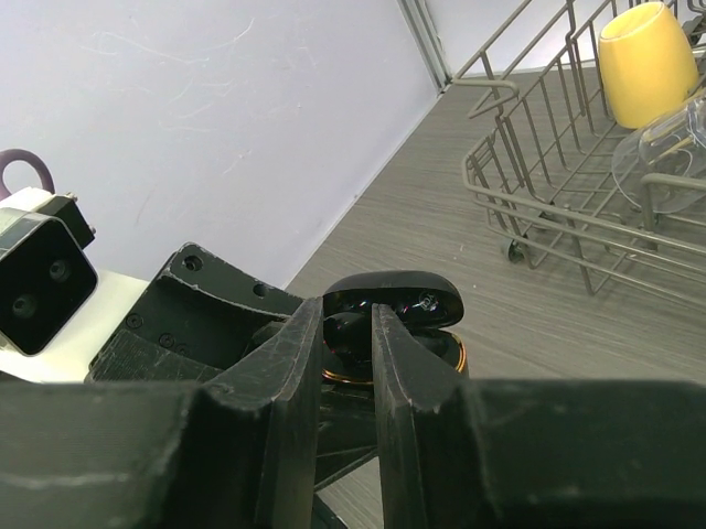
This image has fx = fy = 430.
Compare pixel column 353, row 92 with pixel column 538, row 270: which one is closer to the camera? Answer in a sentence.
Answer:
Of pixel column 538, row 270 and pixel column 353, row 92, the one nearer the lens is pixel column 538, row 270.
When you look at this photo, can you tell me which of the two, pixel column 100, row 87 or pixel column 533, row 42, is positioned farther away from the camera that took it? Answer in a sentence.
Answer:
Of pixel column 100, row 87 and pixel column 533, row 42, the more distant from the viewpoint is pixel column 100, row 87.
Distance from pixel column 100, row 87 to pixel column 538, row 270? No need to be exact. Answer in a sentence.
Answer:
The distance separating pixel column 538, row 270 and pixel column 100, row 87 is roughly 56 centimetres.
